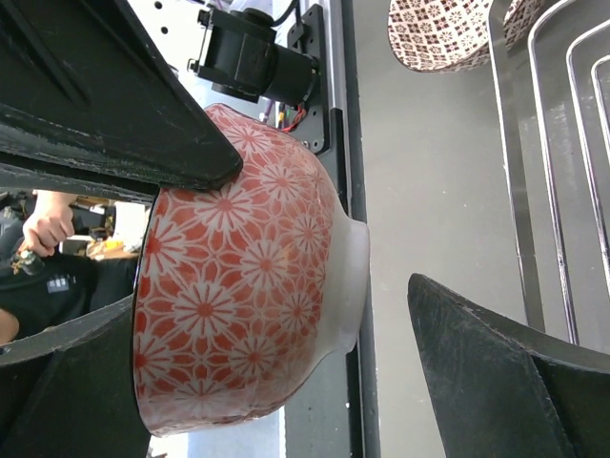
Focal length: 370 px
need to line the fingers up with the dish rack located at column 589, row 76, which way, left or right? right
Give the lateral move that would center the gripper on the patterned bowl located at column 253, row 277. left by 0.9 centimeters
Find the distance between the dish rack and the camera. about 23.2 centimeters
